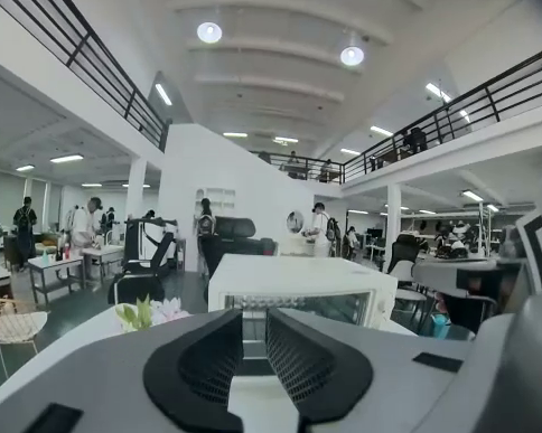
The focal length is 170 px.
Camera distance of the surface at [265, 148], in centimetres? 915.9 centimetres
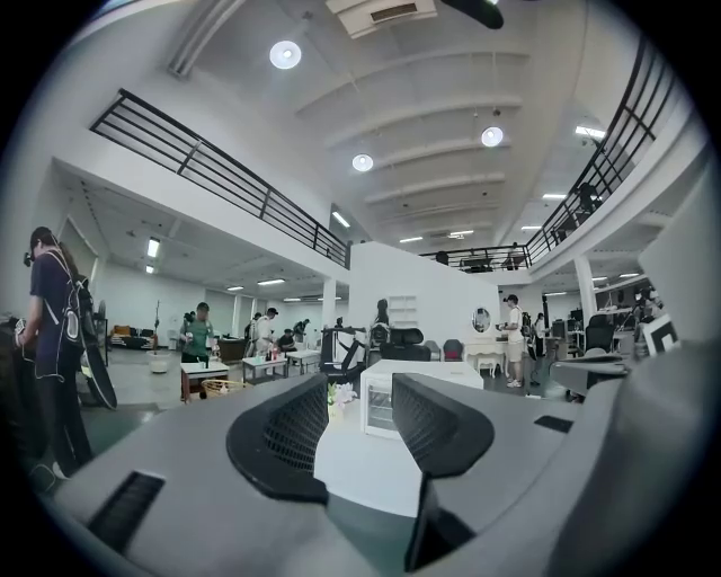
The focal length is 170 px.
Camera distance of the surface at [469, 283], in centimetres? 386.2 centimetres
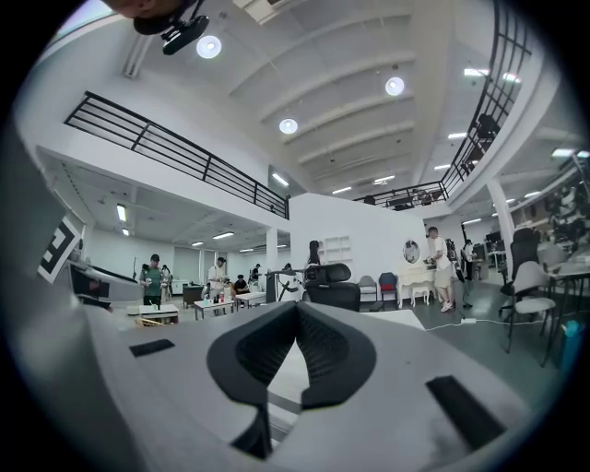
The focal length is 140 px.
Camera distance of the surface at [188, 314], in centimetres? 323.2 centimetres
